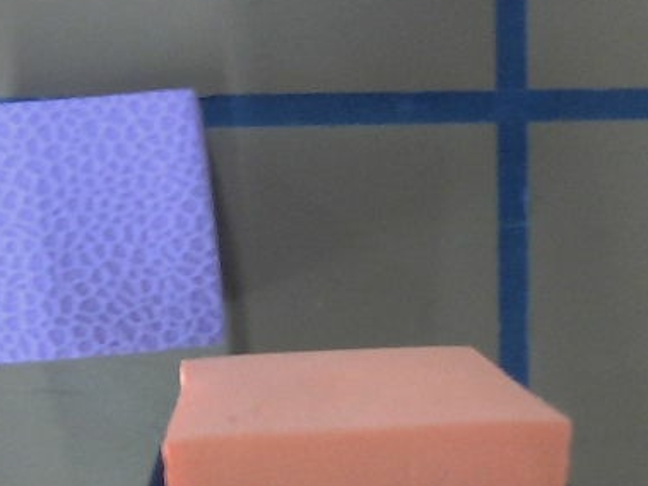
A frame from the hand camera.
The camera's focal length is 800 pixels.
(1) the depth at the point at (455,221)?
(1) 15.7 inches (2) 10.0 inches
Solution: 2
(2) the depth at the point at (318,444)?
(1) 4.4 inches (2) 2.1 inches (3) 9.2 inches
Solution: 1
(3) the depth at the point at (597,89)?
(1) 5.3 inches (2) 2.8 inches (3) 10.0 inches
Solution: 3
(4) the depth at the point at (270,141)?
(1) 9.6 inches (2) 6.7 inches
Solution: 1
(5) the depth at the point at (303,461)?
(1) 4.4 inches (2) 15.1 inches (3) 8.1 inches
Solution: 1
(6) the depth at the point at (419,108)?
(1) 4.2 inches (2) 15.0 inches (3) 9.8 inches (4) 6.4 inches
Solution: 3
